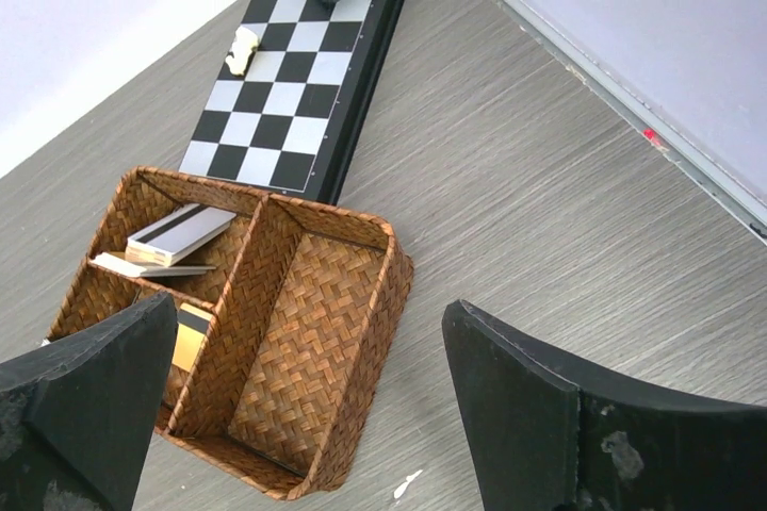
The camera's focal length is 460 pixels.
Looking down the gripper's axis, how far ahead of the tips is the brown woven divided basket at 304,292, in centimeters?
About 14.8 cm.
